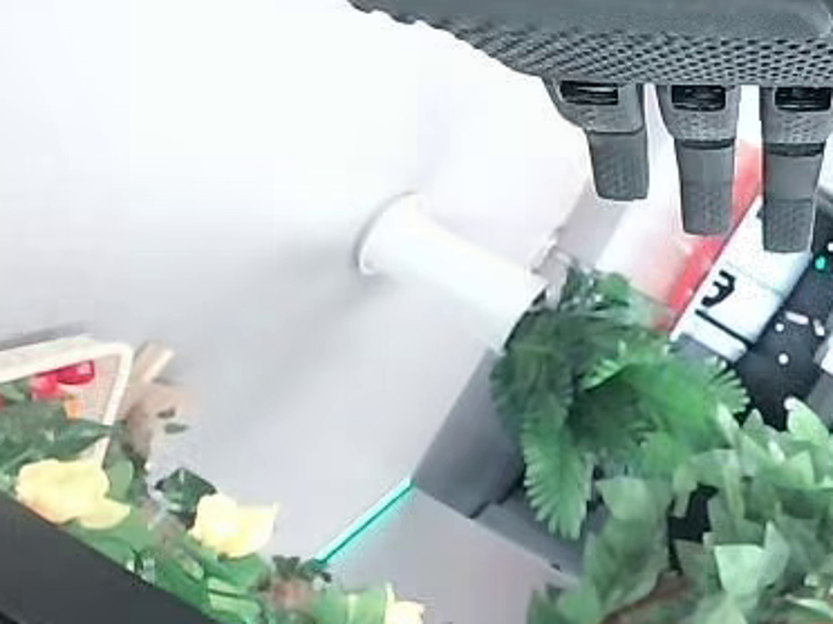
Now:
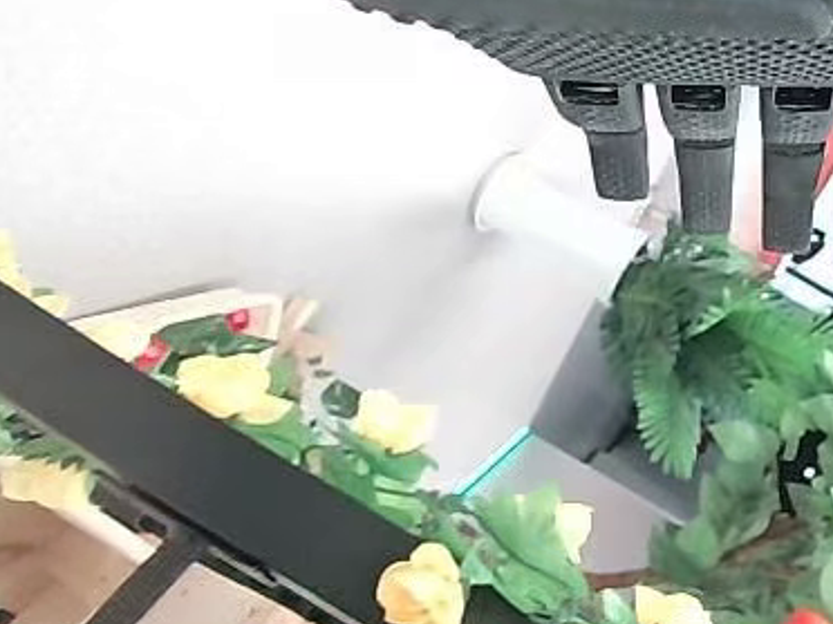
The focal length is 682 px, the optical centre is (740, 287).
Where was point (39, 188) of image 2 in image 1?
out of view
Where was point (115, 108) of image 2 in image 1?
out of view
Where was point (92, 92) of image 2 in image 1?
out of view
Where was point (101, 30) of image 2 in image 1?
out of view
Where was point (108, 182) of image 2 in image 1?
out of view
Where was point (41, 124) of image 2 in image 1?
out of view
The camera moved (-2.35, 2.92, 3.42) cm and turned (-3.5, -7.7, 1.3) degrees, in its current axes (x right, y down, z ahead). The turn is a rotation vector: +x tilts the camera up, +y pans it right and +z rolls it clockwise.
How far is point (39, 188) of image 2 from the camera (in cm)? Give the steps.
Same point in image 1: out of view, so can't triangulate
Depth ≈ 79.5 cm
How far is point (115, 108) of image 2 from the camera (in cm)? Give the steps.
Same point in image 1: out of view, so can't triangulate
Depth ≈ 83.5 cm
